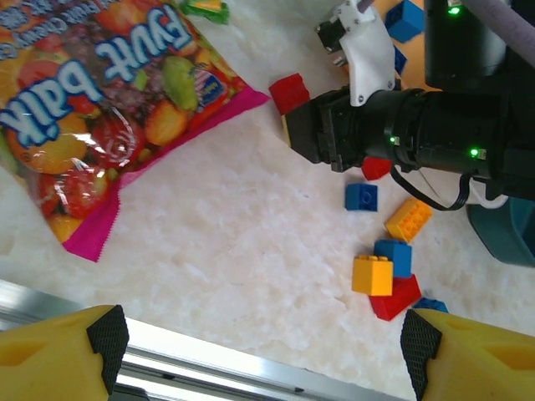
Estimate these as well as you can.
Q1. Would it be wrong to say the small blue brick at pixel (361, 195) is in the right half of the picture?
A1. No

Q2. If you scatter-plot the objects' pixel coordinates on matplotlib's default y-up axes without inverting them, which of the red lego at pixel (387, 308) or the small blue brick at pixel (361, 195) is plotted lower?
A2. The small blue brick

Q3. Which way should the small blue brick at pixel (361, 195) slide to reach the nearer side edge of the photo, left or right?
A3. Right

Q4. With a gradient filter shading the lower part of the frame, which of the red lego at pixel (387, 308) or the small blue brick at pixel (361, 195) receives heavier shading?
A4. The red lego

